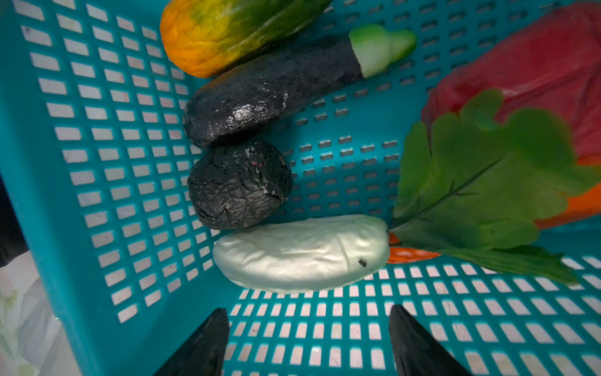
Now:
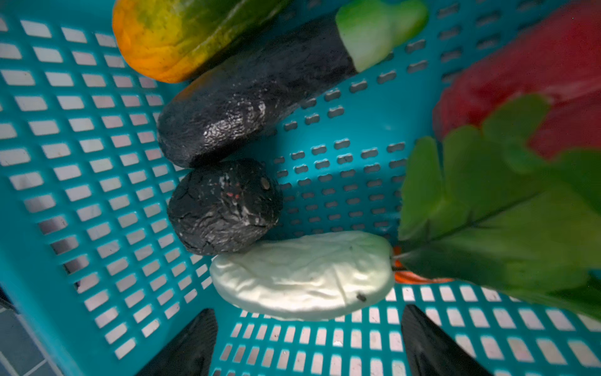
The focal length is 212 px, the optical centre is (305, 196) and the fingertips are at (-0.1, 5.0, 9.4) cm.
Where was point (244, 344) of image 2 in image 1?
[245, 320]
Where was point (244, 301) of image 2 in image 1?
[249, 275]
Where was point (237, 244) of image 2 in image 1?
[250, 215]
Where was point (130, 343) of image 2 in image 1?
[133, 309]
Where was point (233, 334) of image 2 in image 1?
[232, 312]
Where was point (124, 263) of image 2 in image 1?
[136, 227]
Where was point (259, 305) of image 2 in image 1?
[265, 277]
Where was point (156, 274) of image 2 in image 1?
[164, 245]
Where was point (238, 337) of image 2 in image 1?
[238, 315]
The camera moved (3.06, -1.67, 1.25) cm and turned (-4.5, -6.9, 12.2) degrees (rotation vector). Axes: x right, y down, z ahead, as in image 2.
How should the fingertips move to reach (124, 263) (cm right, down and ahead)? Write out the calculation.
Same point in image 1: (136, 227)
Lens distortion: small
Without the rotation = (136, 227) rotated by (4.5, 6.9, -12.2) degrees = (183, 238)
Disparity in x = 183 - 124 = 59 px
Pixels from centre = 183 - 305 = -122 px
Depth = (focal length * move right - pixels from centre * move ahead) / disparity = (212 * 3.06 - (-122) * 1.25) / 59 = (648.72 - (-152.5)) / 59 = 801.22 / 59 = 13.6 cm
Right of the camera: about -11.7 cm
Down from the camera: about 4.0 cm
From the fingertips = (right, down, depth) - fingertips = (-11.7, 4.0, 13.6) - (-0.1, 5.0, 9.4) = (-11.6, -1.0, 4.2) cm
If I closed now, would that point be between the fingertips? no
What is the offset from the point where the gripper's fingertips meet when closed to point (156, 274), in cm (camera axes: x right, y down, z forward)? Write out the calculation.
Same point in image 1: (164, 245)
Lens distortion: small
Without the rotation = (164, 245) rotated by (4.5, 6.9, -12.2) degrees = (211, 249)
Disparity in x = 211 - 156 = 55 px
Pixels from centre = 211 - 305 = -94 px
Depth = (focal length * move right - pixels from centre * move ahead) / disparity = (212 * 3.06 - (-94) * 1.25) / 55 = (648.72 - (-117.5)) / 55 = 766.22 / 55 = 13.9 cm
Right of the camera: about -9.9 cm
Down from the camera: about 4.8 cm
From the fingertips = (right, down, depth) - fingertips = (-9.9, 4.8, 13.9) - (-0.1, 5.0, 9.4) = (-9.8, -0.2, 4.5) cm
If I closed now, would that point be between the fingertips? no
